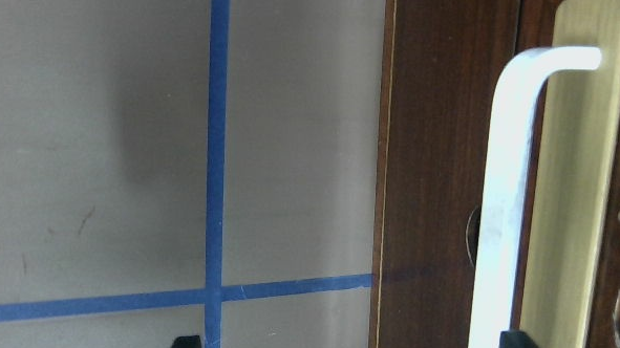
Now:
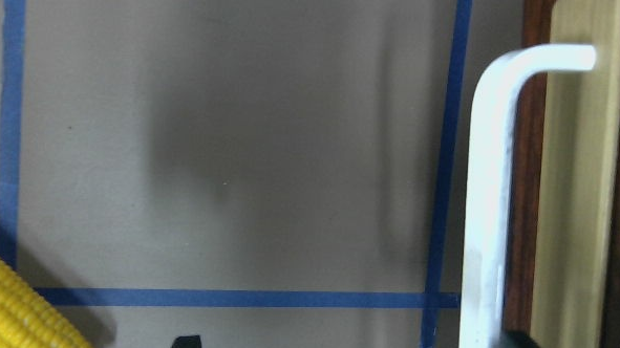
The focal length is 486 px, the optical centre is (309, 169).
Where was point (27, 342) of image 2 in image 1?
out of view
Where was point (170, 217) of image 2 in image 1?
out of view
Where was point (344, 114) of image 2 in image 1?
[88, 108]
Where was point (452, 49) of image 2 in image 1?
[212, 32]
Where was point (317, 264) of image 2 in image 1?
[75, 269]
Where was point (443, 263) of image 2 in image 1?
[223, 256]
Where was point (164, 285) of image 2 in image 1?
out of view
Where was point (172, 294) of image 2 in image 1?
out of view
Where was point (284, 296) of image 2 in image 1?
[40, 305]
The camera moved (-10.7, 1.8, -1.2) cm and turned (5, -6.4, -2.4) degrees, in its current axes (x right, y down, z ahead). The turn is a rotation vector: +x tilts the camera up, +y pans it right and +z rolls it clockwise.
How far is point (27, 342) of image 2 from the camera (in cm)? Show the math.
Same point in image 1: out of view, so can't triangulate
Depth ~ 22.0 cm
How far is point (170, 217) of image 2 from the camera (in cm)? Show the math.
Same point in image 1: out of view, so can't triangulate
Depth ~ 26.9 cm
